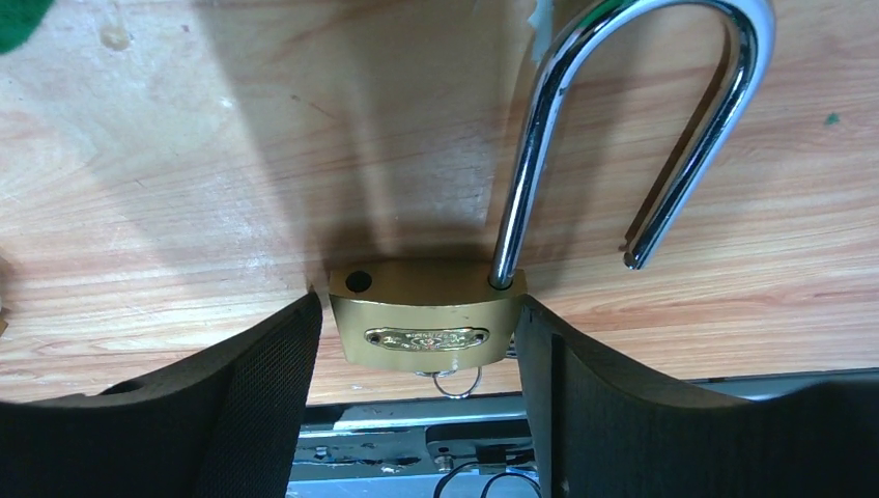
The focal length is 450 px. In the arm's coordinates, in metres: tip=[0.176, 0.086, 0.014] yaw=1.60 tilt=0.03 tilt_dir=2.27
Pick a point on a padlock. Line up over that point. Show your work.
Padlock: at (425, 311)
Spot straight below the gripper: (417, 305)
Error right in the picture ≈ 0.004 m
Error up in the picture ≈ 0.018 m
Picture right, in the arm's axes = (cos(yaw), sin(yaw)) = (cos(1.60), sin(1.60)) = (-0.029, 1.000)
Picture up, in the arm's axes = (-sin(yaw), cos(yaw)) = (-1.000, -0.029)
Move = error right × picture right + error up × picture up = 0.004 × (-0.029, 1.000) + 0.018 × (-1.000, -0.029) = (-0.018, 0.003) m
Goal = tip + move = (0.176, 0.086) + (-0.018, 0.003) = (0.158, 0.089) m
Distance to move = √((-0.018)² + 0.003²) = 0.018 m
Lined up before moving (within 0.02 m)? 0.018 < 0.02, so yes
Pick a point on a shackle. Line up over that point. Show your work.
Shackle: at (725, 116)
Spot straight below the gripper: (417, 305)
Error right in the picture ≈ 0.067 m
Error up in the picture ≈ 0.073 m
Picture right, in the arm's axes = (cos(yaw), sin(yaw)) = (cos(1.60), sin(1.60)) = (-0.029, 1.000)
Picture up, in the arm's axes = (-sin(yaw), cos(yaw)) = (-1.000, -0.029)
Move = error right × picture right + error up × picture up = 0.067 × (-0.029, 1.000) + 0.073 × (-1.000, -0.029) = (-0.075, 0.065) m
Goal = tip + move = (0.176, 0.086) + (-0.075, 0.065) = (0.101, 0.151) m
Distance to move = √((-0.075)² + 0.065²) = 0.099 m
Lined up before moving (within 0.02 m)? 0.099 ≥ 0.02, so no
